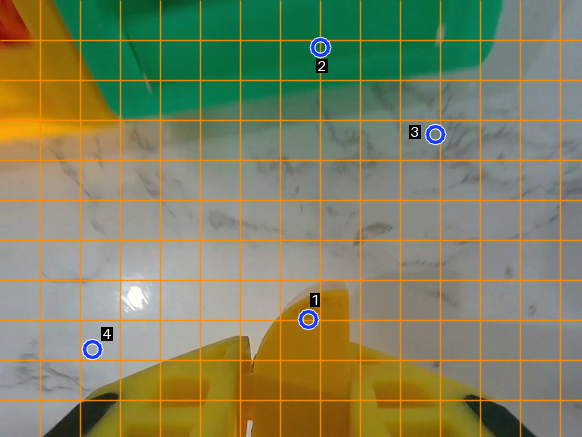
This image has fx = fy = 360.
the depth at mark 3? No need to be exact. 5 inches
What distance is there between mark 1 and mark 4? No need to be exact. 4 inches
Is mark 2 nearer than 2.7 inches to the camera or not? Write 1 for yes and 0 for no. 0
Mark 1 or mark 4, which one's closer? mark 1
